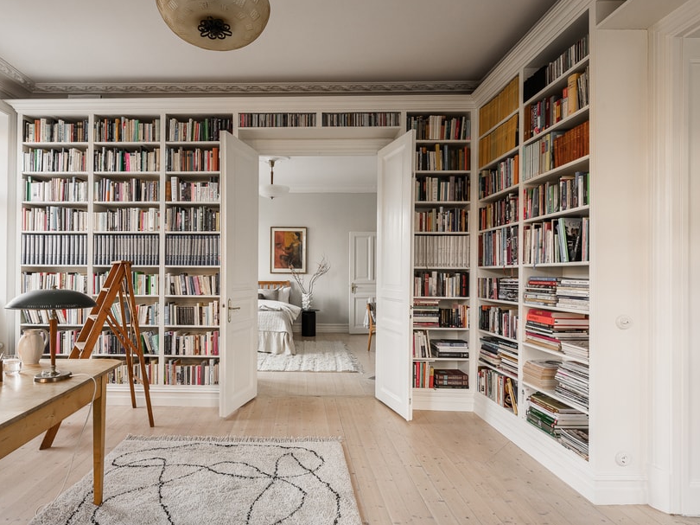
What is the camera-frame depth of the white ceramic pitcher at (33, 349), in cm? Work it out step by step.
Opposite edges: (31, 329), (31, 365)
True size parallel to the image plane ~ 18.3 cm
Apparent size = 365 - 329 = 36 px
Focal length ~ 440 px
Distance = focal length * true size / apparent size = 440 * 18.3 / 36 = 223.7 cm
